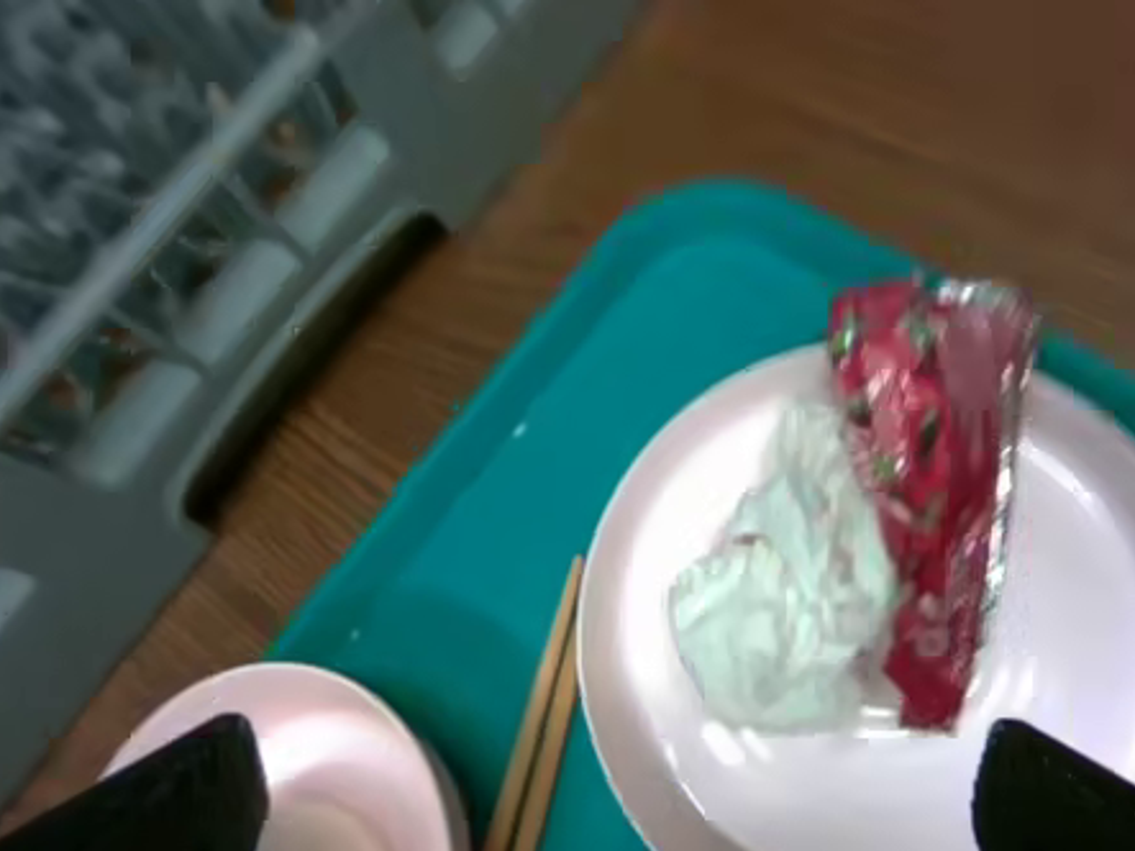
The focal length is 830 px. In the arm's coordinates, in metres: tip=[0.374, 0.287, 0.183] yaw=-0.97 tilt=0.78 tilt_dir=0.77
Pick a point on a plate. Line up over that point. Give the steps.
Plate: pixel (808, 829)
Where the gripper would land: (713, 757)
Offset right in the picture ≈ 0.027 m
Offset up in the picture ≈ -0.019 m
Picture right, in the arm's axes = (cos(yaw), sin(yaw)) = (cos(-0.97), sin(-0.97)) = (0.565, -0.825)
Picture up, in the arm's axes = (-sin(yaw), cos(yaw)) = (0.825, 0.565)
Move = offset right × picture right + offset up × picture up = 0.027 × (0.565, -0.825) + (-0.019) × (0.825, 0.565) = (0.000, -0.033) m
Goal = tip + move = (0.374, 0.287) + (0.000, -0.033) = (0.374, 0.254) m
Length of the move = √(0.000² + (-0.033)²) = 0.033 m
Lined up to begin with (within 0.02 m)? 0.033 ≥ 0.02, so no
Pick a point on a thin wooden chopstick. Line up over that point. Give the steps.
Thin wooden chopstick: pixel (529, 742)
Where the gripper would land: (713, 757)
Offset right in the picture ≈ -0.061 m
Offset up in the picture ≈ 0.005 m
Picture right, in the arm's axes = (cos(yaw), sin(yaw)) = (cos(-0.97), sin(-0.97)) = (0.565, -0.825)
Picture up, in the arm's axes = (-sin(yaw), cos(yaw)) = (0.825, 0.565)
Move = offset right × picture right + offset up × picture up = -0.061 × (0.565, -0.825) + 0.005 × (0.825, 0.565) = (-0.030, 0.053) m
Goal = tip + move = (0.374, 0.287) + (-0.030, 0.053) = (0.344, 0.340) m
Length of the move = √((-0.030)² + 0.053²) = 0.061 m
Lined up to begin with (within 0.02 m)? 0.061 ≥ 0.02, so no
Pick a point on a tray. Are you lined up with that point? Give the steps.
Tray: pixel (700, 290)
Where the gripper would land: (713, 757)
Offset right in the picture ≈ 0.000 m
Offset up in the picture ≈ 0.168 m
Picture right, in the arm's axes = (cos(yaw), sin(yaw)) = (cos(-0.97), sin(-0.97)) = (0.565, -0.825)
Picture up, in the arm's axes = (-sin(yaw), cos(yaw)) = (0.825, 0.565)
Move = offset right × picture right + offset up × picture up = 0.000 × (0.565, -0.825) + 0.168 × (0.825, 0.565) = (0.139, 0.095) m
Goal = tip + move = (0.374, 0.287) + (0.139, 0.095) = (0.513, 0.382) m
Length of the move = √(0.139² + 0.095²) = 0.168 m
Lined up (within 0.02 m)? 0.168 ≥ 0.02, so no
